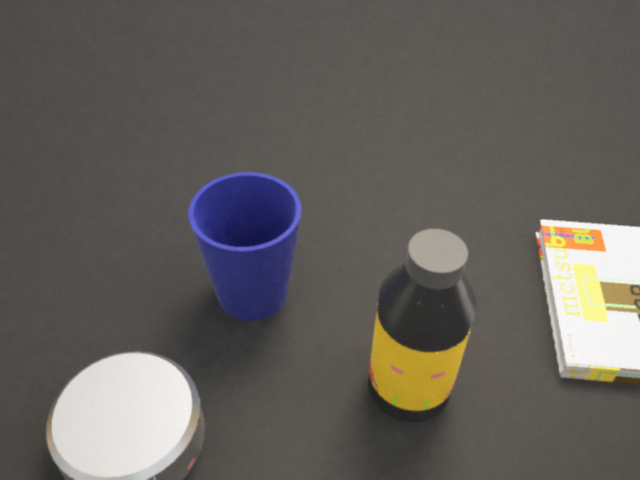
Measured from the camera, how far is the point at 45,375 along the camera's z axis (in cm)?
43.7

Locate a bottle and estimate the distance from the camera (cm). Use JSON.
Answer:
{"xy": [421, 328], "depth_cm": 35.2}

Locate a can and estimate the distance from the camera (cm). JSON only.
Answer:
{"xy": [127, 420], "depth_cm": 37.8}

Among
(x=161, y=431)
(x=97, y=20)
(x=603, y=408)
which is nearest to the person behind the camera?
(x=161, y=431)

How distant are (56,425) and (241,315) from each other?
0.453ft

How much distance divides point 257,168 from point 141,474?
11.46 inches

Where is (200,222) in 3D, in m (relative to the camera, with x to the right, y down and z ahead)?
(-0.077, -0.011, 0.437)

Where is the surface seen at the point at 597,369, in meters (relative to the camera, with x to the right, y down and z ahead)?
(0.177, 0.083, 0.432)

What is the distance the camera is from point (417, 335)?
0.35 m

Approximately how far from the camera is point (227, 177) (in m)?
0.45

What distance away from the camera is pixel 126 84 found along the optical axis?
0.66 metres

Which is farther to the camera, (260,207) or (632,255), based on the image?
(632,255)

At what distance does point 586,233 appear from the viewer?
0.51m

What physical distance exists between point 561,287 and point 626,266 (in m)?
0.06

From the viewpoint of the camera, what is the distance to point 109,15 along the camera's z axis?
75.1cm

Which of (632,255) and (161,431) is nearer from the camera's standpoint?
(161,431)

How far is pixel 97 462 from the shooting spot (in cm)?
36.1

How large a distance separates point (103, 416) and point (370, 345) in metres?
0.18

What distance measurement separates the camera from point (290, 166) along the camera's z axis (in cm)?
58.2
